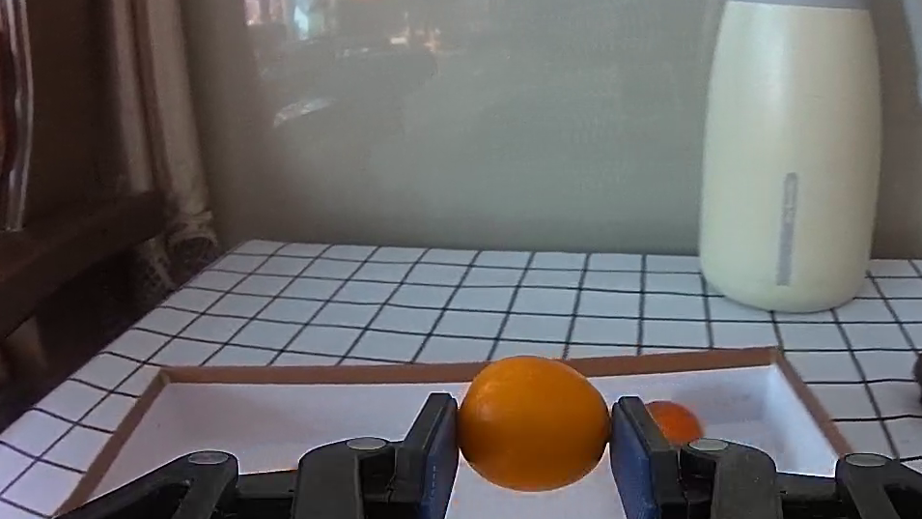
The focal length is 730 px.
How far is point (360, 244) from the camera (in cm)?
69.8
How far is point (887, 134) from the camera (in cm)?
58.1
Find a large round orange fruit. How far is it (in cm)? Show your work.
Location: (533, 423)
Endpoints: (535, 357), (535, 492)
Span in the image = 492 − 357 = 135 px
Physical span ≈ 2.8 cm
Depth = focal length × physical span / span in the image = 730 × 2.8 / 135 = 15.1 cm
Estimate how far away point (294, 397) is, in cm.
35.7
